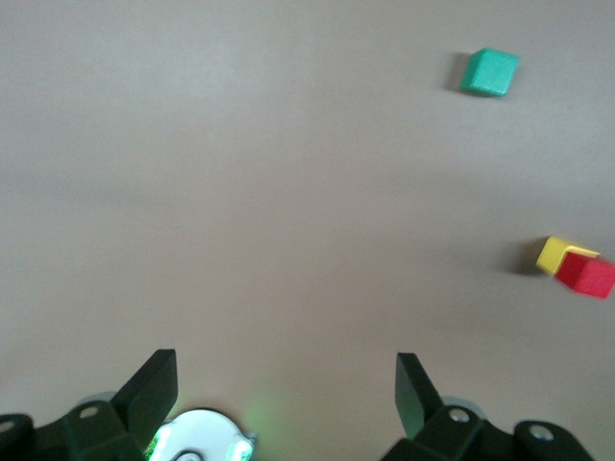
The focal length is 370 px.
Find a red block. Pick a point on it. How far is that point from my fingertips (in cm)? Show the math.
Where the fingertips would meet: pixel (286, 375), depth: about 16.4 cm
Red block: pixel (588, 276), depth: about 50.7 cm
Forward = object depth - fingertip depth = 50.7 - 16.4 = 34.3 cm
Right of the fingertips: about 39.3 cm
Down from the fingertips: about -0.5 cm
Distance = sqrt(forward^2 + right^2 + down^2) = sqrt(34.3^2 + 39.3^2 + (-0.5)^2) = 52.2 cm
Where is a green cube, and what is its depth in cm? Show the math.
Pixel: (490, 72)
Opposite edges: (468, 66), (511, 80)
Span in the image = sqrt((511 - 468)^2 + (80 - 66)^2) = 45 px
Actual span: about 6.0 cm
Distance from the camera = focal length * actual span / span in the image = 370 * 6.0 / 45 = 49.3 cm
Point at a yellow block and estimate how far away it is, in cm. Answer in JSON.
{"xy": [553, 252], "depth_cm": 57.6}
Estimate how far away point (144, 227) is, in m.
0.63
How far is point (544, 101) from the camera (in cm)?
53.8
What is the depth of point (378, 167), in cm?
58.0
